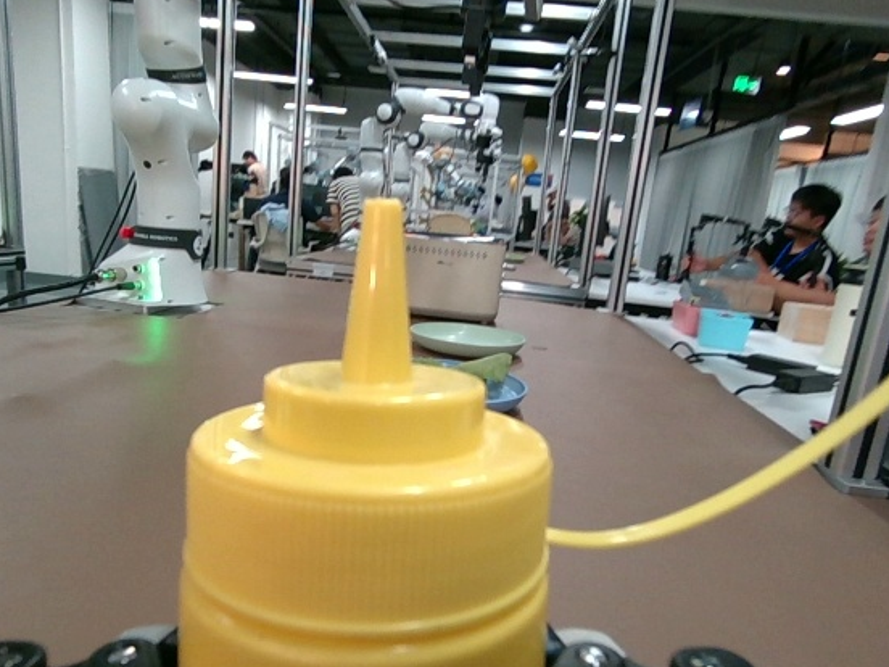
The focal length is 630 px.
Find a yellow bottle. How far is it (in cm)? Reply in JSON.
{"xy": [363, 598], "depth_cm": 7.5}
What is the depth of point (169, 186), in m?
1.108
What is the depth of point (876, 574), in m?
0.439
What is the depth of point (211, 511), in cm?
8.2
